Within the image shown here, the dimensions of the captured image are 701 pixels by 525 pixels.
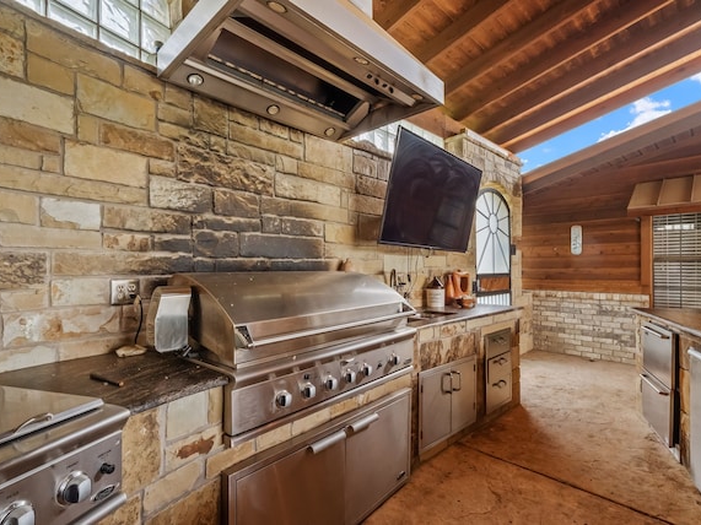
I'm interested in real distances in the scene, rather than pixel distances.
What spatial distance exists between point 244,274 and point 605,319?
17.7 feet

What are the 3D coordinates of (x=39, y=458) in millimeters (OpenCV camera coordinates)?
(-651, 411, 728)

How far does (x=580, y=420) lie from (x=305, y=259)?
272 cm

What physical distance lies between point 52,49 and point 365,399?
6.57ft

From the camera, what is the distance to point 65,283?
139 cm

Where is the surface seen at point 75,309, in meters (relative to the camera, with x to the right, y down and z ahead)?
(-1.11, 0.19, 1.41)

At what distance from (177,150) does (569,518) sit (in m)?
2.75

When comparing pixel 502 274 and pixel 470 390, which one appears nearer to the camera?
pixel 470 390

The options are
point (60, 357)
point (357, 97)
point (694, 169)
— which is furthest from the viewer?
point (694, 169)

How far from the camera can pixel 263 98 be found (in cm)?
187

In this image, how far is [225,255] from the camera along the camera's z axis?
1.88 meters

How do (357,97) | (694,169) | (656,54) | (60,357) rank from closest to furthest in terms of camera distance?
(60,357) → (357,97) → (656,54) → (694,169)

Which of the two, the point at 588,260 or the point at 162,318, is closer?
the point at 162,318

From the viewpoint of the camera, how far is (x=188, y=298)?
1.45 meters

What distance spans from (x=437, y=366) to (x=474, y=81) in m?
2.83

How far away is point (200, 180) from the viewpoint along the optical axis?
5.85 ft

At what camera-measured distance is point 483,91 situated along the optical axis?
11.8 ft

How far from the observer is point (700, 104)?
3.54 m

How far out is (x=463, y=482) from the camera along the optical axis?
207cm

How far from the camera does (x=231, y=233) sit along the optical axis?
6.25 ft

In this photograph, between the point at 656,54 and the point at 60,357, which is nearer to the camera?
the point at 60,357

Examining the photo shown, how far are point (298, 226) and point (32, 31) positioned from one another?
1419 millimetres

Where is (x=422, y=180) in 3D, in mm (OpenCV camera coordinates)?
(579, -650, 2725)
